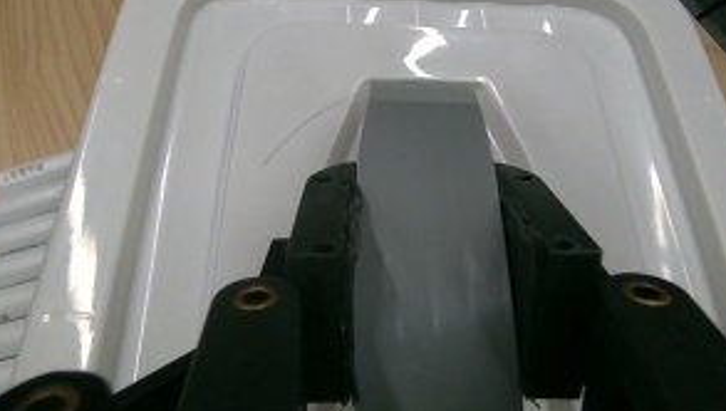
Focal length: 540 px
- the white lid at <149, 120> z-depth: 13.4 centimeters.
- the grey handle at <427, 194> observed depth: 9.1 centimeters.
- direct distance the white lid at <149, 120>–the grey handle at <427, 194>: 7.9 centimeters.
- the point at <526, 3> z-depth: 17.7 centimeters.
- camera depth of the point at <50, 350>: 9.9 centimeters.
